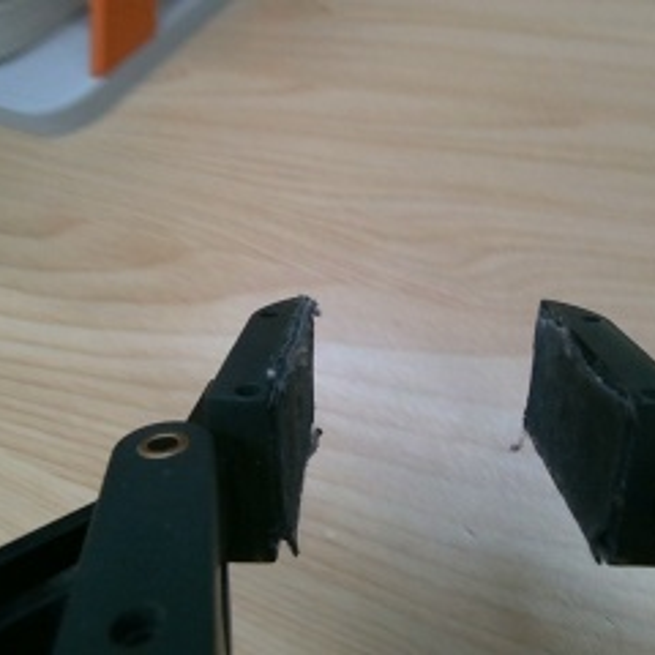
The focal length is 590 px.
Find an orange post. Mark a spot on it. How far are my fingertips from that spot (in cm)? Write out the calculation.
Where the fingertips would meet: pixel (422, 372), depth ≈ 11.2 cm
Orange post: pixel (121, 34), depth ≈ 25.5 cm
Forward = object depth − fingertip depth = 25.5 − 11.2 = 14.3 cm
Right of the fingertips ≈ -11.9 cm
Down from the fingertips ≈ -13.6 cm
Total distance = √(forward² + right² + down²) = √(14.3² + (-11.9)² + (-13.6)²) = 23.0 cm
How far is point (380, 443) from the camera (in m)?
0.153
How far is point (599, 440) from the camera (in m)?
0.081
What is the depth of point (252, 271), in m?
0.193
